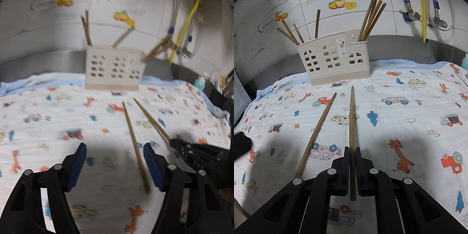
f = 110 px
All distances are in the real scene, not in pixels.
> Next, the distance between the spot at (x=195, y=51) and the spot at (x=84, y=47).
about 66.7 cm
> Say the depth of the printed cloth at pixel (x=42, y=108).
about 24.3 cm
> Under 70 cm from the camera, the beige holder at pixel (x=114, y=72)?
yes
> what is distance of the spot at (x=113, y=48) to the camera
about 26.3 cm
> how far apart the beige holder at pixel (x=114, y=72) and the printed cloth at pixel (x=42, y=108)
about 23.2 cm
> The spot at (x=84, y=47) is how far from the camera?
about 35.6 cm
